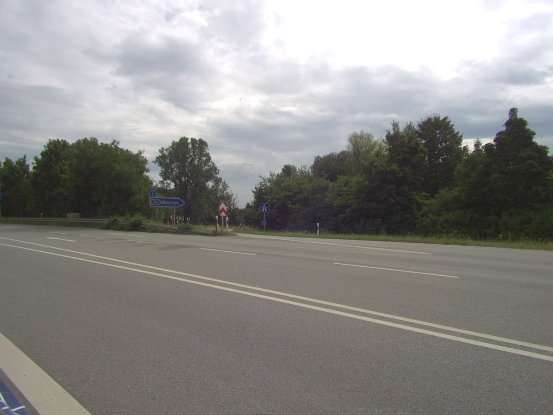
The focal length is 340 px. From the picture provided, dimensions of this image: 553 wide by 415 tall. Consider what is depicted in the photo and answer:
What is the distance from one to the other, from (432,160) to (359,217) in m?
10.3

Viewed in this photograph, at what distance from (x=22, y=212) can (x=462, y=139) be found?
55059 mm

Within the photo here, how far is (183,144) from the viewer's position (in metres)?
66.5

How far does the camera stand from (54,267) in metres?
8.92

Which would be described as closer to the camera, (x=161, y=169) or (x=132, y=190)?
(x=132, y=190)

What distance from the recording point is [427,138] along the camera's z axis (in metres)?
35.5

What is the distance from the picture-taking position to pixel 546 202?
21.5 m

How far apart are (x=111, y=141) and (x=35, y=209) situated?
20.7 metres

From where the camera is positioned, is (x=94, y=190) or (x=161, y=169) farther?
(x=161, y=169)

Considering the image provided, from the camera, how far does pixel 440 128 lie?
34758 millimetres

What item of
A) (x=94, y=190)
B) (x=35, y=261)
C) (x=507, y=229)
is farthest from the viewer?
(x=94, y=190)

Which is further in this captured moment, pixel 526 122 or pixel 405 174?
pixel 405 174

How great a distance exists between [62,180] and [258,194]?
1040 inches

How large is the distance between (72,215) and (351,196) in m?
28.9

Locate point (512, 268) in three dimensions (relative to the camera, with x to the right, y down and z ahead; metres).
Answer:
(5.58, 1.41, 8.39)

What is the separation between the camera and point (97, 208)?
3327 cm

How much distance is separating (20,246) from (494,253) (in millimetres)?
18699

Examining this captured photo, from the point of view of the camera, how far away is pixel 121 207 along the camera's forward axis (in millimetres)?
30719

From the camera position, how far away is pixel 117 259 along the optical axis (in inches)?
411

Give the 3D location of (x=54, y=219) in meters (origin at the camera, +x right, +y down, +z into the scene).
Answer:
(-25.61, 1.31, 38.93)

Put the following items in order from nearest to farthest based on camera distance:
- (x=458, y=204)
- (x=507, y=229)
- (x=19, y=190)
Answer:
(x=507, y=229) → (x=458, y=204) → (x=19, y=190)

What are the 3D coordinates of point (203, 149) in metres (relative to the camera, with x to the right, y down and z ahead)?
(-15.06, -11.65, 70.75)

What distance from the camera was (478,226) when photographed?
23.4 metres
